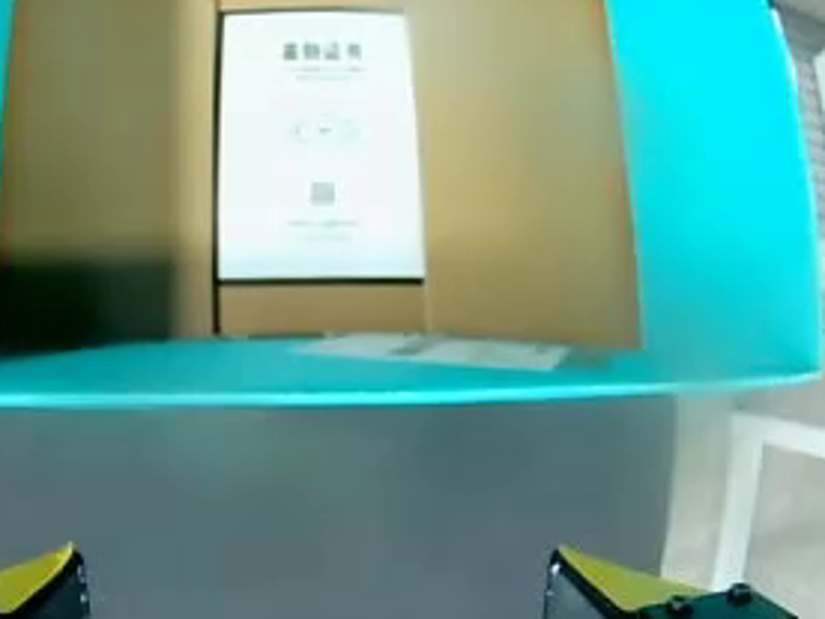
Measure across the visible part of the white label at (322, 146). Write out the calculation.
Real span ≈ 11.3 cm
Edges: (219, 146), (416, 146)
Span in pixels = 416 - 219 = 197 px
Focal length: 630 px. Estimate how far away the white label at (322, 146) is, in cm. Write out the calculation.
Depth = focal length * real span / span in pixels = 630 * 11.3 / 197 = 36.1 cm
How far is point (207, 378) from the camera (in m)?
0.235
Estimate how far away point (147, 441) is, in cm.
34.9
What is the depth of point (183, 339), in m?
0.349
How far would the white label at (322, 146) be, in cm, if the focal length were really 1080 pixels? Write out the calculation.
Depth = focal length * real span / span in pixels = 1080 * 11.3 / 197 = 61.9 cm
